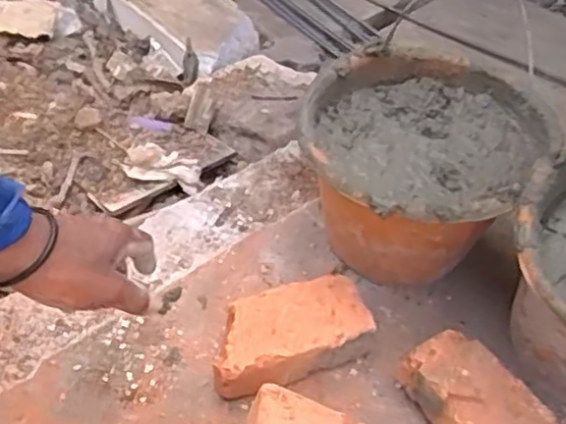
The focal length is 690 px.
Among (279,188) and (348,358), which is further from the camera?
(279,188)

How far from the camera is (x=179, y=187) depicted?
899 mm

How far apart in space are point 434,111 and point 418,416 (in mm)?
308

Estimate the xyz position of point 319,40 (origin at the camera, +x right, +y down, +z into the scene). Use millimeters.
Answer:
(74, -344, 1389)

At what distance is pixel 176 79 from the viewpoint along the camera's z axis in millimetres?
1077

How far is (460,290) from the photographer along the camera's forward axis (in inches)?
30.34

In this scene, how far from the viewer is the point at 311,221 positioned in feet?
2.68

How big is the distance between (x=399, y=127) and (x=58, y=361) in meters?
0.41

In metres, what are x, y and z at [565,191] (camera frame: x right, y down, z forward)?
(0.269, -0.019, 0.670)

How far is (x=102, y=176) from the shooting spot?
88.8cm

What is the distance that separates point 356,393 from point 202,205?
299 mm

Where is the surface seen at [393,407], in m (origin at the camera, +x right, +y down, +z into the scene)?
(0.105, 0.186, 0.661)

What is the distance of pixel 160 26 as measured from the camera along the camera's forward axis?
115.7cm

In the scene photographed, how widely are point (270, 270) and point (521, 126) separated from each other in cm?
31.0

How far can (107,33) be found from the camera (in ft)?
3.85

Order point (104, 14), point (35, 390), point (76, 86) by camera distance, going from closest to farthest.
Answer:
point (35, 390), point (76, 86), point (104, 14)

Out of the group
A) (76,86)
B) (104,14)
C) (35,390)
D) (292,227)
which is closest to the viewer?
(35,390)

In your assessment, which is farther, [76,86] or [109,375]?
[76,86]

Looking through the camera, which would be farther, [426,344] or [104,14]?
[104,14]

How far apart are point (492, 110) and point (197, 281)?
37.0cm

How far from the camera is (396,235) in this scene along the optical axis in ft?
2.19

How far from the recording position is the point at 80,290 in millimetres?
456

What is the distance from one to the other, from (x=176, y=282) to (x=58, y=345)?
13.7 centimetres
